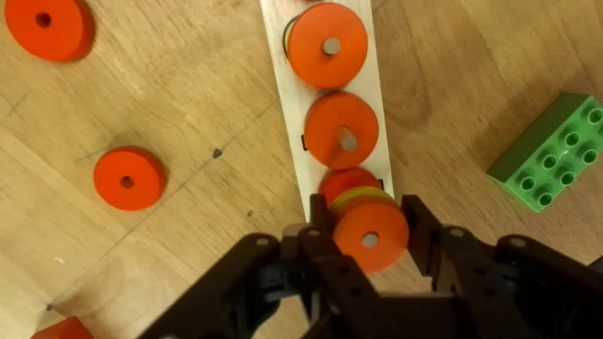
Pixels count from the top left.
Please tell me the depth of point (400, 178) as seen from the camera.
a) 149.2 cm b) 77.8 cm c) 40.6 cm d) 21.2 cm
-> d
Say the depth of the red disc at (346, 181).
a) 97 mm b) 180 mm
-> b
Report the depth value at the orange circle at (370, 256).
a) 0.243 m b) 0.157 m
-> b
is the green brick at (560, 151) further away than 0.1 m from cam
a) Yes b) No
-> a
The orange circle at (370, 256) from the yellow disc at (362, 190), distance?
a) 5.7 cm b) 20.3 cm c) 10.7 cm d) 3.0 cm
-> d
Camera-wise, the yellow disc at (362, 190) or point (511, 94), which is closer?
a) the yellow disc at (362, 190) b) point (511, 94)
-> a
